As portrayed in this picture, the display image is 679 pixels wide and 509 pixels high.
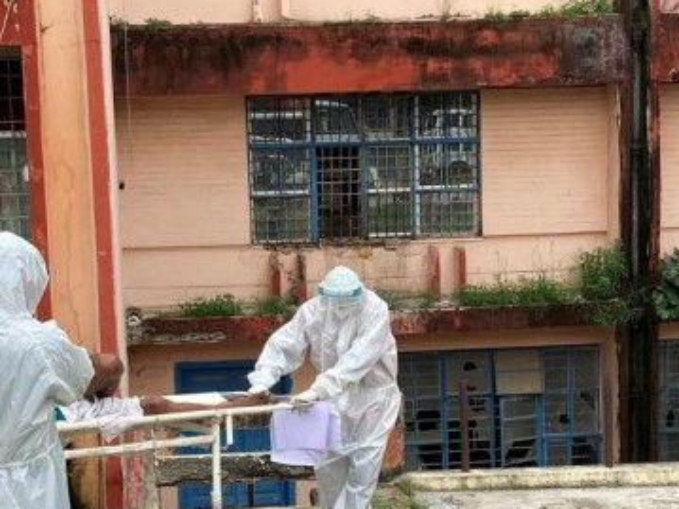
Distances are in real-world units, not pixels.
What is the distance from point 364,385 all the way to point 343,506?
644mm

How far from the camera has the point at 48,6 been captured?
775 centimetres

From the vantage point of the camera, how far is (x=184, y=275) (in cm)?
1281

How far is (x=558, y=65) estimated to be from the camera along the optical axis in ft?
41.3

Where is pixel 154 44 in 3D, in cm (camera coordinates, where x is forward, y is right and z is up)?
(1220, -176, 199)

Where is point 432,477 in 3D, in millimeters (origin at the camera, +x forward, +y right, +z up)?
(8587, 636, -1532)

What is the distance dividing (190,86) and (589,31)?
3.96 m

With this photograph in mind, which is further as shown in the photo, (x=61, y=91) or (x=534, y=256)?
(x=534, y=256)

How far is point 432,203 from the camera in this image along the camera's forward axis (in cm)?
1312

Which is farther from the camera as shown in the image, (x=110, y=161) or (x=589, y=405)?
(x=589, y=405)

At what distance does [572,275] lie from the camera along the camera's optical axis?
13.2 metres

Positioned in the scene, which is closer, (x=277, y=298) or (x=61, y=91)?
(x=61, y=91)

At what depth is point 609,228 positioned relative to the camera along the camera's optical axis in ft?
43.3

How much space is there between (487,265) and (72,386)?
8959 mm

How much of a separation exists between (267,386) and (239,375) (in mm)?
6871

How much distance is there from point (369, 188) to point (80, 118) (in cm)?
560

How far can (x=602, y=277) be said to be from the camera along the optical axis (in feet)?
42.1

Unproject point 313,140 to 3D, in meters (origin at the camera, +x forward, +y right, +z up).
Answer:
(12.95, -0.27, 1.15)

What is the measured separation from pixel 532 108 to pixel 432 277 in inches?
79.2

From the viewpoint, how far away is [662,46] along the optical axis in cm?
1276

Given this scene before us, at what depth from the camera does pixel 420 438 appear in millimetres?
13458
